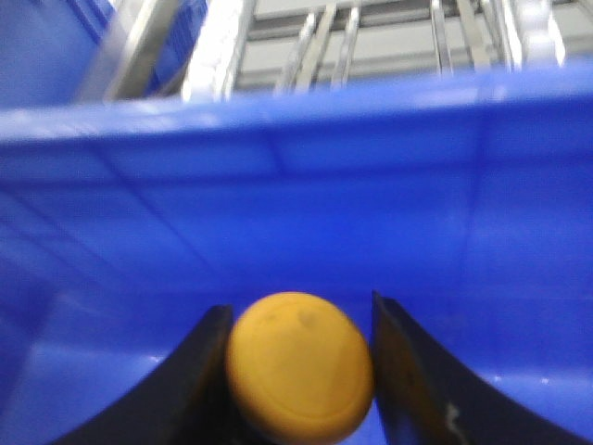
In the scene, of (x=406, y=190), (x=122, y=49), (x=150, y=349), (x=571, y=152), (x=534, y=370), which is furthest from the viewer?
(x=122, y=49)

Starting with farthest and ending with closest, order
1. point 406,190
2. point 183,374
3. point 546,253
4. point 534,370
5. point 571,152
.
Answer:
point 534,370 > point 546,253 > point 406,190 > point 571,152 > point 183,374

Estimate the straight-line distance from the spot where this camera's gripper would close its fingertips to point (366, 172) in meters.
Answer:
0.062

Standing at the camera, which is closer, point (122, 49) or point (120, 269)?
point (120, 269)

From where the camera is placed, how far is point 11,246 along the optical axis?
242 mm

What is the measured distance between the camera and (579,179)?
145 millimetres

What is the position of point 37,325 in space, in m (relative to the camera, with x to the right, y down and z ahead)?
(-0.174, 0.075, 0.303)

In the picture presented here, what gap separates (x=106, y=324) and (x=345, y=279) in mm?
164

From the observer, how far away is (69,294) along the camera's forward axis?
0.995 feet

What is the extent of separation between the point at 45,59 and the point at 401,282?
36.9 centimetres

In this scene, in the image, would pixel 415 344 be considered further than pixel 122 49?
No

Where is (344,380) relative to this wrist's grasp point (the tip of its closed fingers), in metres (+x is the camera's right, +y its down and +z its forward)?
(0.009, 0.003, -0.021)

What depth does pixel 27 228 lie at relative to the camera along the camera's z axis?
0.725 feet

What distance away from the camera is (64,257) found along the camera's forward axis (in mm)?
248

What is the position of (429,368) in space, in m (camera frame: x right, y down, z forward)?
(0.023, 0.028, 0.081)

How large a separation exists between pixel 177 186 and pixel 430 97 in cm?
9.7

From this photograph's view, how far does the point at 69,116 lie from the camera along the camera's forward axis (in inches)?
6.66

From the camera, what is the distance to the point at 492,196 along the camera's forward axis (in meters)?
0.158

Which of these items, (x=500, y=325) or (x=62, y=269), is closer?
(x=500, y=325)

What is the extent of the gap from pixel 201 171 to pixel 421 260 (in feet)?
0.348

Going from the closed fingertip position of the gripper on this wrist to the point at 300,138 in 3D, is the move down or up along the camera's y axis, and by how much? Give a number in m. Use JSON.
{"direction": "up", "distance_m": 0.055}

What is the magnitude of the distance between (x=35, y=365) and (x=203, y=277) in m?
0.134

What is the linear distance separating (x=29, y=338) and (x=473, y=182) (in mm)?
290

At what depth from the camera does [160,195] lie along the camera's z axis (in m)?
0.180

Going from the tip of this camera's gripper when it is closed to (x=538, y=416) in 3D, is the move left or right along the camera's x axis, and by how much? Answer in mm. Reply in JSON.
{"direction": "right", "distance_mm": 34}

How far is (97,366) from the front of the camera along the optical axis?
0.916 feet

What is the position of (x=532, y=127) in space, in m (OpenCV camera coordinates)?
(0.065, -0.024, 0.128)
